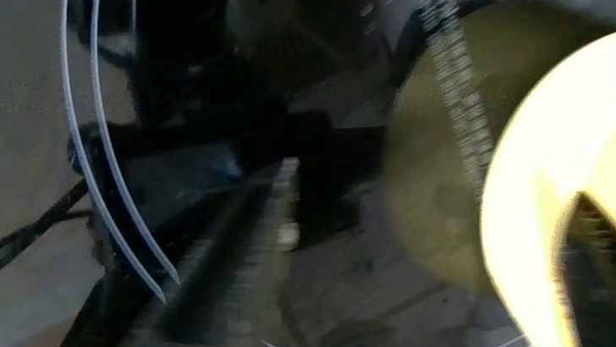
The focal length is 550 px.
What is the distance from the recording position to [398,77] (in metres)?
0.142

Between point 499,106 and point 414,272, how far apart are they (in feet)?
0.178

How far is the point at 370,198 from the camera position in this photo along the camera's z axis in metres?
0.149

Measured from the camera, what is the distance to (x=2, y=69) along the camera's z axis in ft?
0.389

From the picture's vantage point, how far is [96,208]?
13.1 centimetres

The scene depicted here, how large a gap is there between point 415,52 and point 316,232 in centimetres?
5.4

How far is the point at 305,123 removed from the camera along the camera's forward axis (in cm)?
13.9

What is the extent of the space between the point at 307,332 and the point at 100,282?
0.056 meters

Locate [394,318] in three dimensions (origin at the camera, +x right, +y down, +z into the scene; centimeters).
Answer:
(2.6, 4.4, 16.1)

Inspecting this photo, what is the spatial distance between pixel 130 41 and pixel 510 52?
0.320 ft

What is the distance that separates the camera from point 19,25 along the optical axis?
0.384 ft

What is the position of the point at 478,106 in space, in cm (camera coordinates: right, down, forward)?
(4.8, -1.9, 15.1)

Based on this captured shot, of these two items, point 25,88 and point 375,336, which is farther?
point 375,336

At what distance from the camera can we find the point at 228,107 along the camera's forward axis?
0.133 m

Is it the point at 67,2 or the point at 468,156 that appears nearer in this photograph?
the point at 67,2

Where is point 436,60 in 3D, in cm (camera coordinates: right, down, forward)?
(3.4, -3.0, 14.4)

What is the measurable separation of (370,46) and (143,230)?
7.1 centimetres

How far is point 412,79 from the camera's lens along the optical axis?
0.143 meters

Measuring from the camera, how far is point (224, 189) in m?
0.138

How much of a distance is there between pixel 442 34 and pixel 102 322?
4.42 inches
